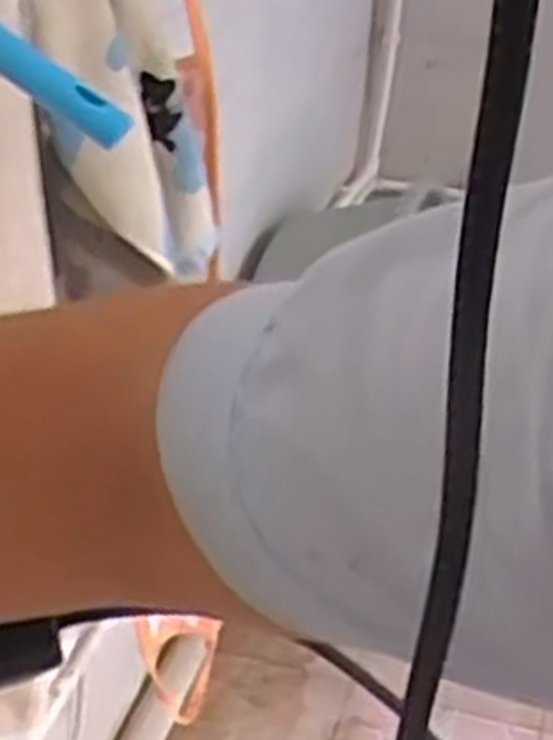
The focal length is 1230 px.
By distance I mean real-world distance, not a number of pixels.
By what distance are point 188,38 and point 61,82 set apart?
30.2cm

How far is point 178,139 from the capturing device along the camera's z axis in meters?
0.805

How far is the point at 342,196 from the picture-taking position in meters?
2.123

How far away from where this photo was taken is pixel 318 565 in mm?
261

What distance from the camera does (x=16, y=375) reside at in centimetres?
30.5

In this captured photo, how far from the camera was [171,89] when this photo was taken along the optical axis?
78.4 cm

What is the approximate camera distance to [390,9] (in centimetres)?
199.2

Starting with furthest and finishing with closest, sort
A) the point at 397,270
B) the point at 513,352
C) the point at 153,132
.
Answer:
1. the point at 153,132
2. the point at 397,270
3. the point at 513,352

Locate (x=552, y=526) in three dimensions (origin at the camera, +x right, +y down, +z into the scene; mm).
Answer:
(49, 27, 220)

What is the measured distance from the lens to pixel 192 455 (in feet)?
0.907

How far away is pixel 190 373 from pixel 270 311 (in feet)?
0.080

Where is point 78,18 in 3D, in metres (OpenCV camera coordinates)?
(-0.112, -0.199, 0.682)

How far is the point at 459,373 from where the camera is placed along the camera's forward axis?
169 millimetres

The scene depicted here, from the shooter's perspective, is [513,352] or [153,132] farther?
[153,132]

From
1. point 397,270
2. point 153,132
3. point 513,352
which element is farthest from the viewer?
point 153,132

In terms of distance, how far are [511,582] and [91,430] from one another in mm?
112

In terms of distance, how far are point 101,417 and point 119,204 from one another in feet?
1.486

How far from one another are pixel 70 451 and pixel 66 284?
1.612 ft

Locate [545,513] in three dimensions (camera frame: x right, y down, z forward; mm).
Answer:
(48, 25, 221)

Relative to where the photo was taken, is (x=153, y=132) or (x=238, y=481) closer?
(x=238, y=481)

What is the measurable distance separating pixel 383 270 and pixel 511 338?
0.038 metres

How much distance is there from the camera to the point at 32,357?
0.310m
